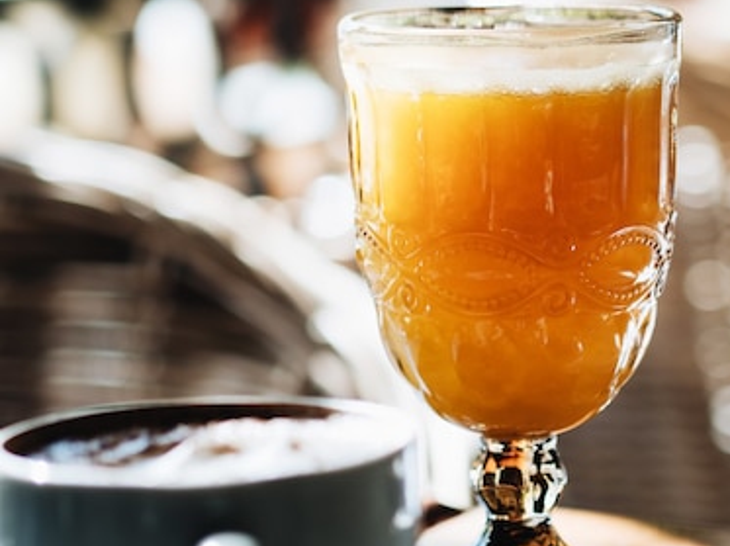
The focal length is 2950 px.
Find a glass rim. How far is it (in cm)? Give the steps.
Location: (511, 24)
Edge pixels: (339, 24), (680, 20)
Span in the image = √((680 − 339)² + (24 − 20)²) = 341 px
True span ≈ 9.0 cm
Distance = focal length × true span ÷ span in the image = 2950 × 9.0 ÷ 341 = 77.9 cm
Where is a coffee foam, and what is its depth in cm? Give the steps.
Location: (228, 449)
Edge pixels: (36, 456), (392, 441)
Span in the image = √((392 − 36)² + (456 − 441)²) = 356 px
True span ≈ 7.8 cm
Distance = focal length × true span ÷ span in the image = 2950 × 7.8 ÷ 356 = 64.6 cm
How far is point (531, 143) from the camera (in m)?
0.756
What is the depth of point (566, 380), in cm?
77.7
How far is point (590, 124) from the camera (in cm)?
76.0
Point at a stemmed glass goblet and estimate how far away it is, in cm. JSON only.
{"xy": [515, 273], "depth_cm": 76.3}
